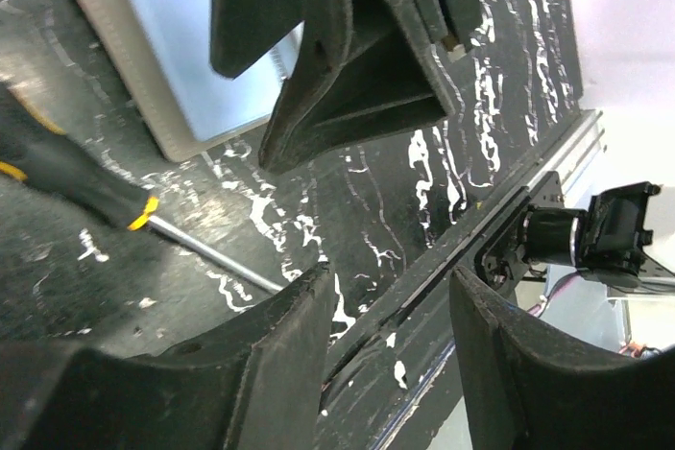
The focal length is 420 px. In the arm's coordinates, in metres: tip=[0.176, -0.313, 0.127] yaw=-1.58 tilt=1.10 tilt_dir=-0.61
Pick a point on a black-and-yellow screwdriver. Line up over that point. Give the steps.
Black-and-yellow screwdriver: at (43, 159)
Where the gripper would land: (236, 248)
Error right in the image ≈ -0.083 m
Error up in the image ≈ 0.040 m
Image right, in the arm's axes = (cos(yaw), sin(yaw)) = (cos(-1.58), sin(-1.58)) = (-0.009, -1.000)
Image up, in the arm's axes = (-sin(yaw), cos(yaw)) = (1.000, -0.009)
Move = error right × image right + error up × image up = -0.083 × (-0.009, -1.000) + 0.040 × (1.000, -0.009) = (0.041, 0.083) m
Goal = tip + move = (0.176, -0.313) + (0.041, 0.083) = (0.217, -0.230) m
Length of the move = √(0.041² + 0.083²) = 0.093 m
Lined up to begin with (within 0.02 m)? 0.093 ≥ 0.02, so no
